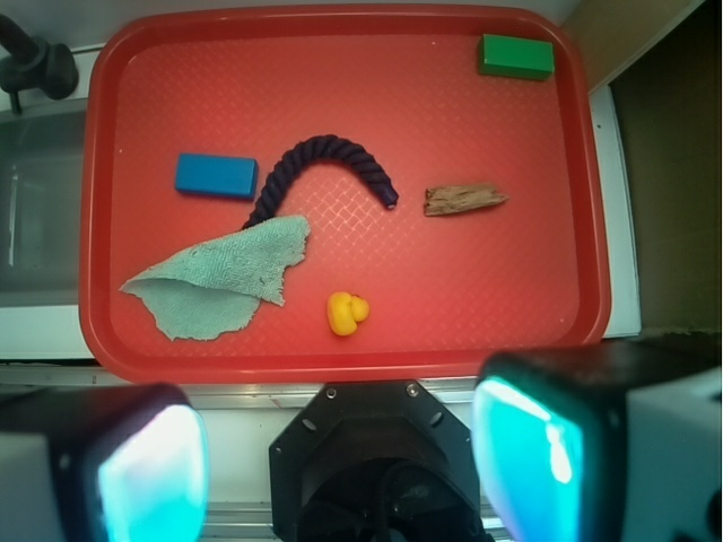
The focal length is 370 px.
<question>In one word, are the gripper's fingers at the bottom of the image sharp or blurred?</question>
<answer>Blurred</answer>
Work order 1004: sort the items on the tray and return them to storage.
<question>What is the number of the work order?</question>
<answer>1004</answer>
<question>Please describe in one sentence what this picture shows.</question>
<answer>A red tray holds a blue block, a green block, a dark twisted rope, a piece of pale green cloth, a small yellow object and a piece of wood, with a gripper visible at the bottom of the view.</answer>
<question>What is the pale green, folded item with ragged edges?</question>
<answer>A piece of cloth</answer>
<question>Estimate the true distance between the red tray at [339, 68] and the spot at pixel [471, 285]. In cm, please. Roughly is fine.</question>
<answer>I'd say 22 cm.</answer>
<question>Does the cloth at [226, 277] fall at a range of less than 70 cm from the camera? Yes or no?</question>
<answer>Yes.</answer>
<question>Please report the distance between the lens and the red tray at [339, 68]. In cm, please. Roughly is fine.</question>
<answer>About 32 cm.</answer>
